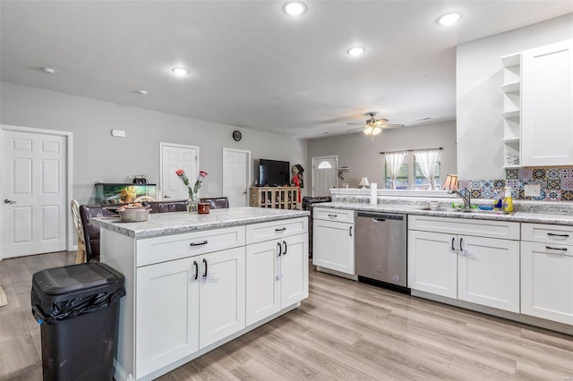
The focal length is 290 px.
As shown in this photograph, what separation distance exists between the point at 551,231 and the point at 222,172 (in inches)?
240

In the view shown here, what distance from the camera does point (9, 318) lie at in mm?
2404

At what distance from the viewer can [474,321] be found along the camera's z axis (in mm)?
2400

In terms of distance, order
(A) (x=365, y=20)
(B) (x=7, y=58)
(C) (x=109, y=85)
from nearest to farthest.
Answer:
(A) (x=365, y=20) → (B) (x=7, y=58) → (C) (x=109, y=85)

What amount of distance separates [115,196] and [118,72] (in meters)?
2.11

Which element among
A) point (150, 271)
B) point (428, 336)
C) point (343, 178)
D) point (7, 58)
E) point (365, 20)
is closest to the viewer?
point (150, 271)

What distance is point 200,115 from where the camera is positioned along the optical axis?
6.24 meters

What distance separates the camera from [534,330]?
225 centimetres

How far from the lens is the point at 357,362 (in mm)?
1829

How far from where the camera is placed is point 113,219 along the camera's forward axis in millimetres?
2023

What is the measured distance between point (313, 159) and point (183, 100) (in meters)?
5.19

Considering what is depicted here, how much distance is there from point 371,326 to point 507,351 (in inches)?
35.3

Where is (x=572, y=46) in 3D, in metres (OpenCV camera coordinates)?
(2.31, -1.16, 2.31)

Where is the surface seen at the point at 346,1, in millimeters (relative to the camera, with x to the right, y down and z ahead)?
(496, -1555, 2352)

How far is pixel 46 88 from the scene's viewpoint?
4488mm

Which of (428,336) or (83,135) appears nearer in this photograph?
(428,336)

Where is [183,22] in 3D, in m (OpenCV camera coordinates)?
(-0.96, -1.56, 2.66)

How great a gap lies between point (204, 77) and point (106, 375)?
3563 mm

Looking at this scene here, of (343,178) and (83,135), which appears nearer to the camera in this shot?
(83,135)

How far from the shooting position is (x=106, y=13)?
2.51 metres

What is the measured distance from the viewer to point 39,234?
4578 mm

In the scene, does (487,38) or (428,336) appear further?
(487,38)

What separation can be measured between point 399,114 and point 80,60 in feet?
18.7
